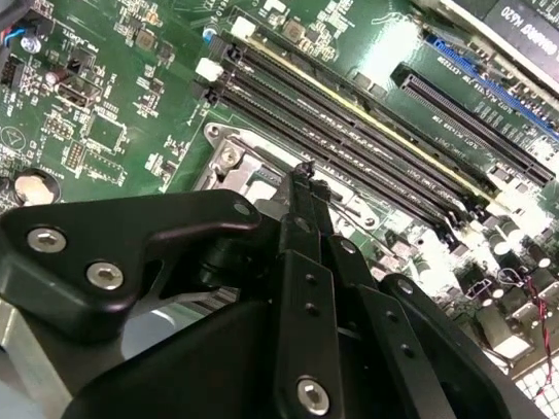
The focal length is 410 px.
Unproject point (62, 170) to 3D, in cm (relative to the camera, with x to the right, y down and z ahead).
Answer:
(-11.4, -2.0, 21.0)

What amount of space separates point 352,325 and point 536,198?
0.165m

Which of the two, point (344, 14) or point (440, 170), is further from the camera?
point (440, 170)

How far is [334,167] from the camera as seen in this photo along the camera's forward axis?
199mm

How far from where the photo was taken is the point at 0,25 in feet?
0.494

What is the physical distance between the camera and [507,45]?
0.109 m

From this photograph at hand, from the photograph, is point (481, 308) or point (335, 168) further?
point (481, 308)

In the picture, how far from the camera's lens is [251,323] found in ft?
0.268

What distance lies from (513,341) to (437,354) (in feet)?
0.517

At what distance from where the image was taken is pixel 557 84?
0.371ft

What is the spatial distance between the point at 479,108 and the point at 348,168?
0.210 feet

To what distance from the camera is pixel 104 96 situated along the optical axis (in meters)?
0.189

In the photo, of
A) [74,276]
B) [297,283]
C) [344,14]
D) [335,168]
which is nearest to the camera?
[74,276]

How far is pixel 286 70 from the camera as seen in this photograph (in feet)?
0.584

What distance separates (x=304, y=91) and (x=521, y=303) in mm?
171

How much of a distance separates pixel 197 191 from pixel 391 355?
0.063 metres

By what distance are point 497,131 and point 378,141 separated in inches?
2.14

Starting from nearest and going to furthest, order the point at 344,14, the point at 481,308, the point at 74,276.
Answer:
1. the point at 74,276
2. the point at 344,14
3. the point at 481,308

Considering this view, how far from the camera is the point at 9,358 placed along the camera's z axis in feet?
0.245

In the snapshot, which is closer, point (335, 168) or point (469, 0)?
point (469, 0)

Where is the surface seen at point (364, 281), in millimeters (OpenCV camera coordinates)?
(23, 20, 111)

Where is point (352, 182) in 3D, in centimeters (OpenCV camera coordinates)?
(3.7, -1.3, 20.8)

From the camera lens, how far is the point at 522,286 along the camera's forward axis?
232mm
